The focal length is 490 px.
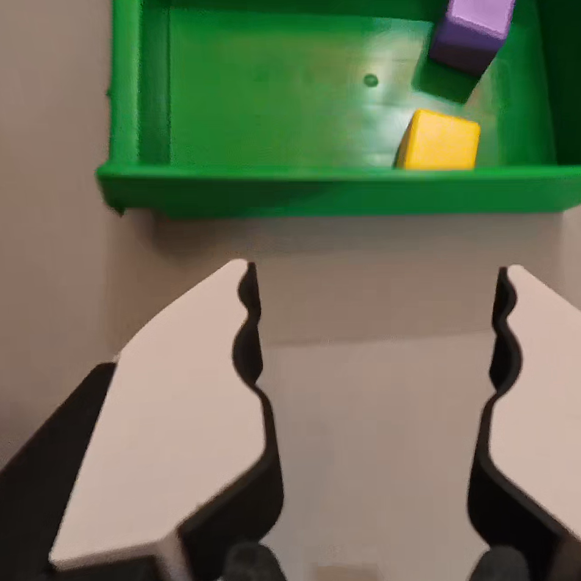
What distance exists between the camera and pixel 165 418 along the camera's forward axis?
3.33 inches

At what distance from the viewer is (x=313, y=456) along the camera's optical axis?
29.5 cm

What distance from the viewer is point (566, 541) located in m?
0.058

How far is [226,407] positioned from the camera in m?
0.085

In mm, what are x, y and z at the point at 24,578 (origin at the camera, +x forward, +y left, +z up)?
(65, 30, -34)

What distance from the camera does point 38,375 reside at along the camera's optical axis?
30.8cm

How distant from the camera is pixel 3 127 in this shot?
33.3 centimetres

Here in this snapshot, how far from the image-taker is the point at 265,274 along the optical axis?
12.38 inches

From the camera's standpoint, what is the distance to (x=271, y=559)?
0.201ft

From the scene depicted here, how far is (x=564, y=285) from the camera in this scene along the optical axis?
0.308m
